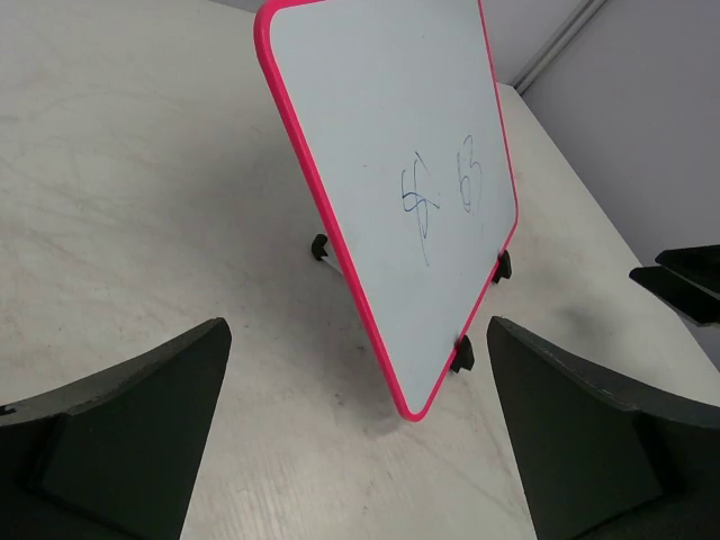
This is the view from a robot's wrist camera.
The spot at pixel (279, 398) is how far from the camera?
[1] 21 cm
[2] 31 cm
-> 2
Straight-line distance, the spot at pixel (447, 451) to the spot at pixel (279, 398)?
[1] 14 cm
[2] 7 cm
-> 1
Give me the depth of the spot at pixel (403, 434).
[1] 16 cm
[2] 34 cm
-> 2
